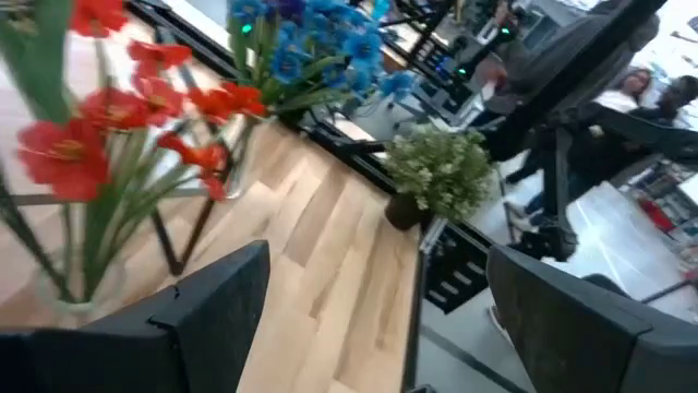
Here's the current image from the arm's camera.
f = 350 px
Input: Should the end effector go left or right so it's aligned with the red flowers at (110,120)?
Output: Left
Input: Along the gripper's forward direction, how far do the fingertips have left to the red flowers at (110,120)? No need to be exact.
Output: 9 cm
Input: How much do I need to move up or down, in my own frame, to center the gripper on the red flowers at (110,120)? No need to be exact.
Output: Up by 3 cm
